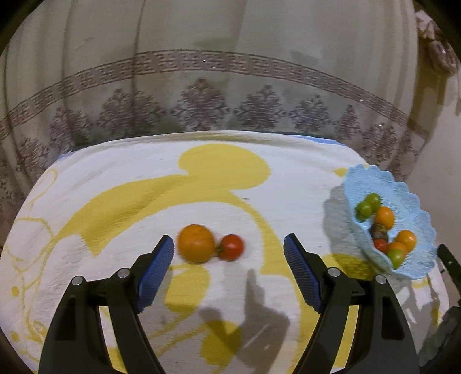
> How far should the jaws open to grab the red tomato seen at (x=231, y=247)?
About 2.6 cm.
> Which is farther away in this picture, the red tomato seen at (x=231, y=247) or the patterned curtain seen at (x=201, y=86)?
The patterned curtain.
